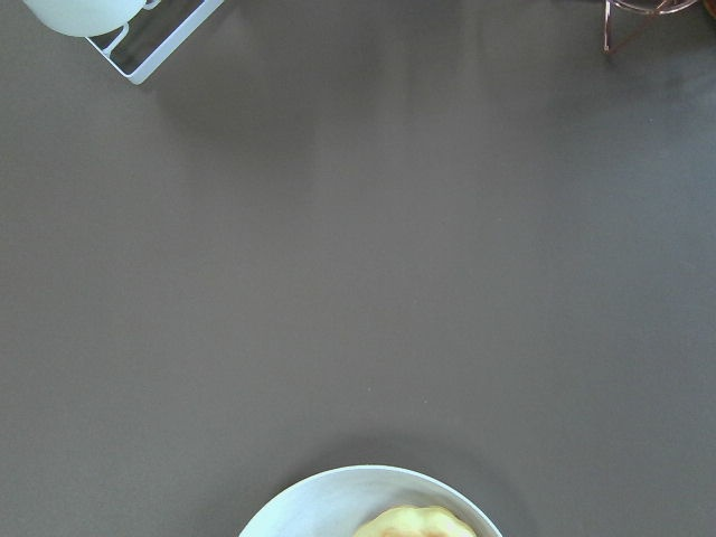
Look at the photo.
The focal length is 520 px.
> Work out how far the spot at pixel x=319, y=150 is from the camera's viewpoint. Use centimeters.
The camera is 35.5 centimeters from the spot at pixel x=319, y=150.
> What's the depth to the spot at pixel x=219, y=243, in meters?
0.356 meters from the camera.
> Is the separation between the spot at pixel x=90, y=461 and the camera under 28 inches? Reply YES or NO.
YES.
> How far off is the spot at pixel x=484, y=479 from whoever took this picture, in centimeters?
Roughly 34.8 centimeters from the viewpoint.
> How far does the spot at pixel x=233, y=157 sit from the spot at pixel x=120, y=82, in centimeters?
The distance is about 9.5 centimeters.
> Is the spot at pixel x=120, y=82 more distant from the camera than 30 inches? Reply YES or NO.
NO.
